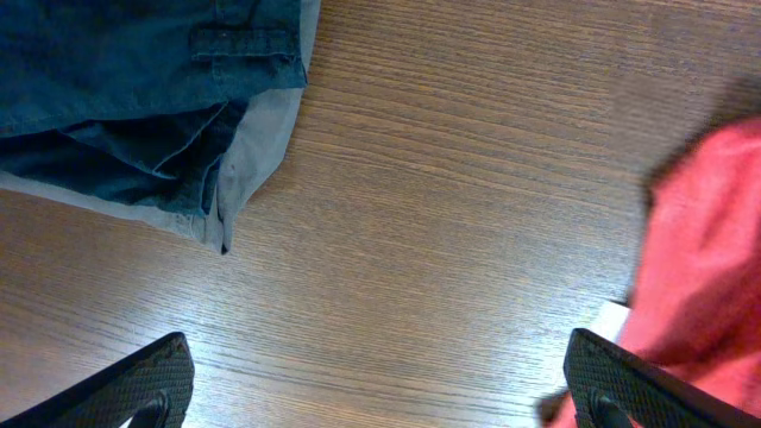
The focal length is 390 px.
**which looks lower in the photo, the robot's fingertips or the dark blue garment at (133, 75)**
the robot's fingertips

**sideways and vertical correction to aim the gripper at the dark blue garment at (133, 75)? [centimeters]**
11.0 cm to the left and 5.3 cm up

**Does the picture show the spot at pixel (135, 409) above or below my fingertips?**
below

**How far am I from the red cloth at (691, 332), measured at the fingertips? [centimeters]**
23.5 cm

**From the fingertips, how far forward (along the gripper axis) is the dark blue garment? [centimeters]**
10.9 cm

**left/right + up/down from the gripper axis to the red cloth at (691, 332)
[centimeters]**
18.8 cm to the right and 9.4 cm down

